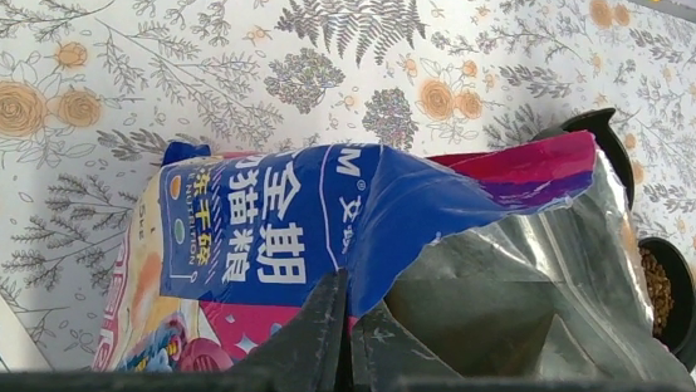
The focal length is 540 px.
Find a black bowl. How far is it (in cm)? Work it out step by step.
Pixel: (660, 248)
Edge pixels: (660, 237), (681, 342)
Apparent size = √((681 − 660)² + (342 − 237)²) = 107 px
Physical size ≈ 12.0 cm
Depth = focal length × physical size ÷ apparent size = 540 × 12.0 ÷ 107 = 60.6 cm
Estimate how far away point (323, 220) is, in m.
0.18
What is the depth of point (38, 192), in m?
0.37
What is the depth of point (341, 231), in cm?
16.9
